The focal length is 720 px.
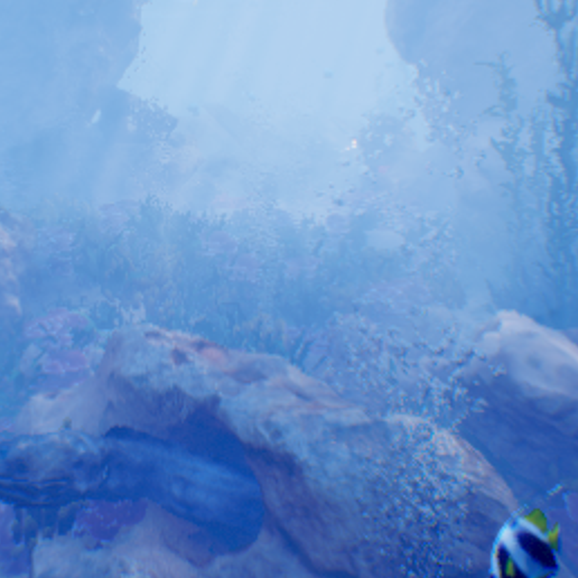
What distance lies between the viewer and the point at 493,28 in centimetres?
2286

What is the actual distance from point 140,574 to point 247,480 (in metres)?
2.03

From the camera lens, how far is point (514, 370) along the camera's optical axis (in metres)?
9.56

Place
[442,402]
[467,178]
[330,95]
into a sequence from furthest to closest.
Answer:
[330,95]
[467,178]
[442,402]

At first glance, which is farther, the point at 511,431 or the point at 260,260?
the point at 260,260

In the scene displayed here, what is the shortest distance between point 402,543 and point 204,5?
237 ft

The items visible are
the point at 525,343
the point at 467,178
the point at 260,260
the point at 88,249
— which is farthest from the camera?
the point at 467,178

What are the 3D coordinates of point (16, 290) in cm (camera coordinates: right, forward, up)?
(-556, 1400, -1)

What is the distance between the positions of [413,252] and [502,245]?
223 centimetres

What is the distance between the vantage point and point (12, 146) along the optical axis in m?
25.1

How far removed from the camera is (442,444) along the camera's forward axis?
26.2 feet

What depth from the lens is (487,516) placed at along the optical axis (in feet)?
25.6

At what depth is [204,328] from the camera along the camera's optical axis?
1427cm

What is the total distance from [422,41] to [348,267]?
32.6 feet

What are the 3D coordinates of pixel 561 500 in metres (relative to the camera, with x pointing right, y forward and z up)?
(3.07, 9.69, -2.38)

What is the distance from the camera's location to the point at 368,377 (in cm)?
1236

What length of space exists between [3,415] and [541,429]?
8.29 metres

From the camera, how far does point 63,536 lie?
8.78m

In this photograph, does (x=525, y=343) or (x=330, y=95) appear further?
(x=330, y=95)

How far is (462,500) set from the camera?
775 cm

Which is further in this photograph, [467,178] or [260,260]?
[467,178]

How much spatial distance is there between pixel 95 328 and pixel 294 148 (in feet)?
89.9

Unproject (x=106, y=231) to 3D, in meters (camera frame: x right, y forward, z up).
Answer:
(-4.55, 17.18, 1.44)
